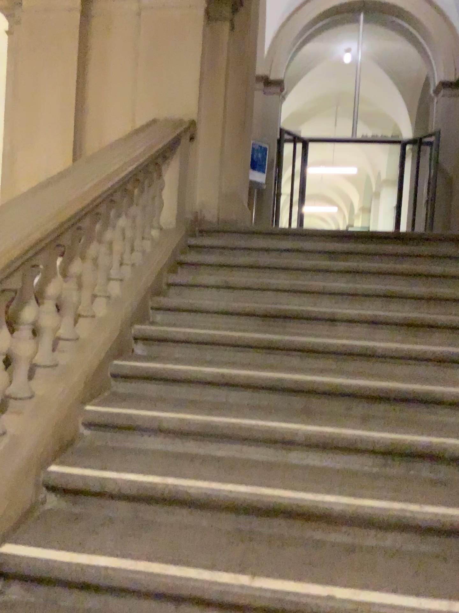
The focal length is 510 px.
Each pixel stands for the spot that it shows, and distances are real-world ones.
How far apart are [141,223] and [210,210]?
1.25 m

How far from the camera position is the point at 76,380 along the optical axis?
2254 millimetres

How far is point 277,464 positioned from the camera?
2.10m

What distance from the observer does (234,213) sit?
4.54 m

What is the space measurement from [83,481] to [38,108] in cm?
355

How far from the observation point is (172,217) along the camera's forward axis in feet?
12.9

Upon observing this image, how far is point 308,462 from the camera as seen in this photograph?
2100 mm

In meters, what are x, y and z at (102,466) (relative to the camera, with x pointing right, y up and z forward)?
(-0.51, -0.64, 2.00)

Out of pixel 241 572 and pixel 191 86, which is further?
pixel 191 86

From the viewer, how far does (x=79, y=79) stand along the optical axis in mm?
4441

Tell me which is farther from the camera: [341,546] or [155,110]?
[155,110]

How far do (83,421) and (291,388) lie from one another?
100 centimetres

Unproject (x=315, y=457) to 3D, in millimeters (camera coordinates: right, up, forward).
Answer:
(357, -639, 2121)

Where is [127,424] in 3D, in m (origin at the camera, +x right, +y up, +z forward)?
(-0.46, -0.53, 2.24)

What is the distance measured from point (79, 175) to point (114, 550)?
1826 millimetres

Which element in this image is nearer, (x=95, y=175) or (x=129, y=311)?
(x=95, y=175)

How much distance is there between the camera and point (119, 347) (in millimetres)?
2756

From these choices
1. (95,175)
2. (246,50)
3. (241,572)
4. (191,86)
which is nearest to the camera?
(241,572)

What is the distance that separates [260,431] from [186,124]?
2792 millimetres

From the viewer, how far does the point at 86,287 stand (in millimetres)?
2607

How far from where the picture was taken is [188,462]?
210 centimetres

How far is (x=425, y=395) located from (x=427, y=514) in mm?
739

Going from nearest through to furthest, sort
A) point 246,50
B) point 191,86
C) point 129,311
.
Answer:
point 129,311
point 191,86
point 246,50
